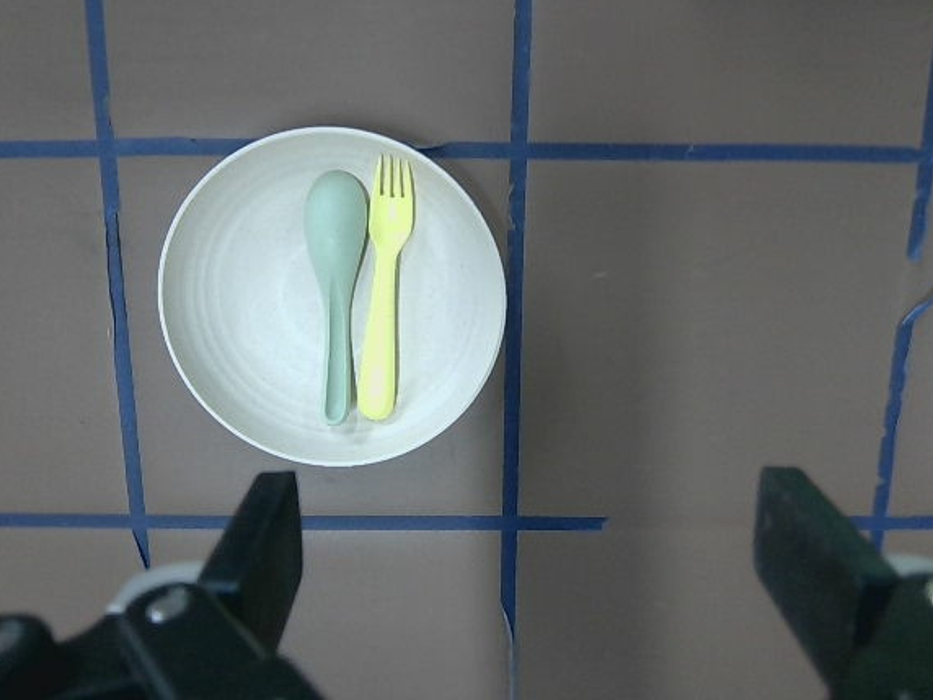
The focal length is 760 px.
**Question:** With respect to the grey-green spoon near 336,201, does a leftward slide of the gripper in the camera image move it away from it or toward it?
**Answer:** Toward it.

**Question:** Would someone who claims the plate near 238,296 lies right of the image centre be mistaken?
**Answer:** Yes.

